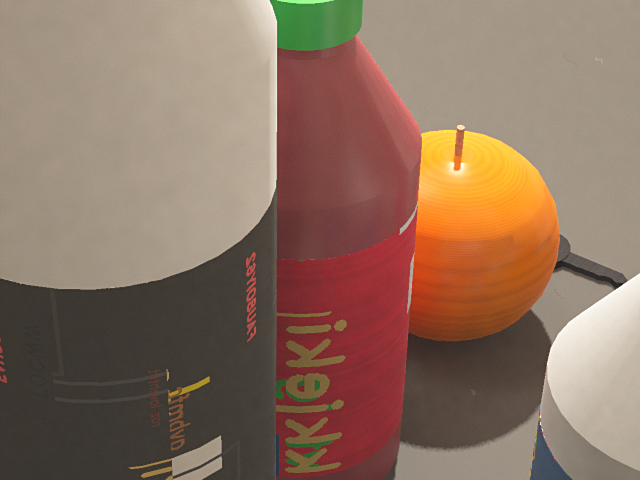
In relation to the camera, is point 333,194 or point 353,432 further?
point 353,432

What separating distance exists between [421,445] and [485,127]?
0.181m

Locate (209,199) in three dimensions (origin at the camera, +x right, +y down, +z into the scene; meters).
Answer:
(-0.021, -0.008, 0.292)

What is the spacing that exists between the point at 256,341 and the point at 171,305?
3.4 cm

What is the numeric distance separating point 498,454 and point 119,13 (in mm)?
244

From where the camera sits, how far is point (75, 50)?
0.267 meters

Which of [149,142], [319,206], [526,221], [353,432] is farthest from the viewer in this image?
[526,221]

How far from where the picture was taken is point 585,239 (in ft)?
1.817

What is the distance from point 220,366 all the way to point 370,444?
130 mm

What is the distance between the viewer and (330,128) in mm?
377

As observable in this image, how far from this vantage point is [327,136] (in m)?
0.377

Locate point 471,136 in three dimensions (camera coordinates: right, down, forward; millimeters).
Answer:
(49, -34, 491)

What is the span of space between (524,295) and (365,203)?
114 millimetres

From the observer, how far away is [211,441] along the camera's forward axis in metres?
0.332

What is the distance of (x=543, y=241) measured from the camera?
0.478 metres

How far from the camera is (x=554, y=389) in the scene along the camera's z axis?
345mm

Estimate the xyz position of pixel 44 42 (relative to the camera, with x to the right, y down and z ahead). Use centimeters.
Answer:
(-4.9, -3.5, 26.7)

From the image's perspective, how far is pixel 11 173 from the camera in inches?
10.93

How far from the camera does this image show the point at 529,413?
48.2cm

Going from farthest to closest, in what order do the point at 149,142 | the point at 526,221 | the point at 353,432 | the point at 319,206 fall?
the point at 526,221 > the point at 353,432 > the point at 319,206 > the point at 149,142

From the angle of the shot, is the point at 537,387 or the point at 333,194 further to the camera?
the point at 537,387
